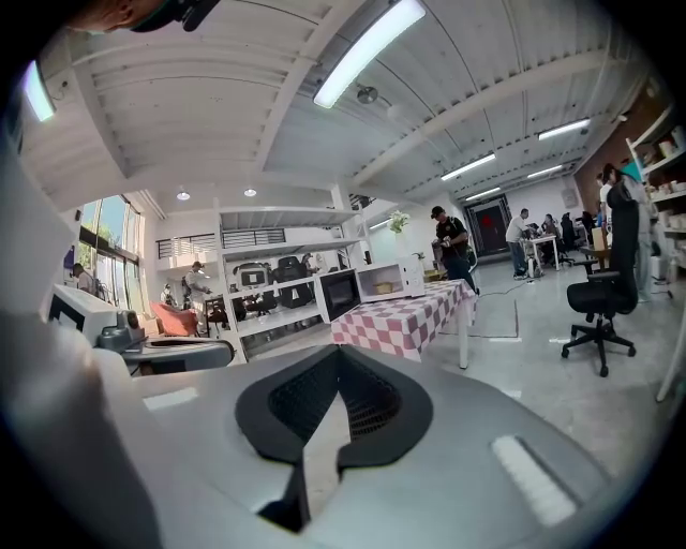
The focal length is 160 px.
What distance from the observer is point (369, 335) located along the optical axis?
81.0 cm

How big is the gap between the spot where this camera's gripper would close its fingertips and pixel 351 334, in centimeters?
92.4

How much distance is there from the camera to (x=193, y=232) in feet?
11.064

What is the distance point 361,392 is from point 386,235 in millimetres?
5287

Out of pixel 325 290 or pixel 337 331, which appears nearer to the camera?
pixel 325 290

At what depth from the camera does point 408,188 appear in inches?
154.90

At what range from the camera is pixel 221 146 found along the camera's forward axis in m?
1.504

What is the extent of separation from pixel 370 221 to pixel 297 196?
2.482 meters

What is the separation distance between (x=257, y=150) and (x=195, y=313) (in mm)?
2889

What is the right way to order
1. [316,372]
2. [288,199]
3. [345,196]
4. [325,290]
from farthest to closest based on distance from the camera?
[288,199] → [345,196] → [325,290] → [316,372]

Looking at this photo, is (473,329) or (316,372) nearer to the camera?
(316,372)

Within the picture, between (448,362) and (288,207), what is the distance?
231.0cm

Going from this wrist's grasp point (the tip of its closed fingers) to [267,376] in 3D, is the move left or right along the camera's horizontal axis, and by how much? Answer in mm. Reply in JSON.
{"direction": "left", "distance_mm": 27}

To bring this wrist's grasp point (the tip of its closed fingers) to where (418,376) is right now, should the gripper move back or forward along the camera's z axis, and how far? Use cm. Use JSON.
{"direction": "back", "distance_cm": 4.3}

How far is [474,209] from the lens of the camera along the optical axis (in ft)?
15.081

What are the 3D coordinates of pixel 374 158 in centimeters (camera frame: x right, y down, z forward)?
(59.3, -201.9, 257.8)

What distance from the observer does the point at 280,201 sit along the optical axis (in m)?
3.620

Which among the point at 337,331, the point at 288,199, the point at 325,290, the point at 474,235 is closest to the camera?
the point at 325,290

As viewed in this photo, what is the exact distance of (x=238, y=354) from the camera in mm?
1303

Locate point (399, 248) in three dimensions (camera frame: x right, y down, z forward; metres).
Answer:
(0.402, -0.147, 1.094)

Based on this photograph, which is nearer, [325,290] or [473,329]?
[325,290]

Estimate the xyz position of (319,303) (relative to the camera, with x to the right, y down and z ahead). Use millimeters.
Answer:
(-110, 174, 794)

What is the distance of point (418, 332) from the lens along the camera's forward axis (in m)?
0.651

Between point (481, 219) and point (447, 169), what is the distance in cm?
277.8

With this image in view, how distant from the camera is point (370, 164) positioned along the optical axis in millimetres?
2692

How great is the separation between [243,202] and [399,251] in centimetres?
367.9

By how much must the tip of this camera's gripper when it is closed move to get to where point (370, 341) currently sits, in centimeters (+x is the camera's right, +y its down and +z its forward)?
(15.8, 33.2, 70.5)
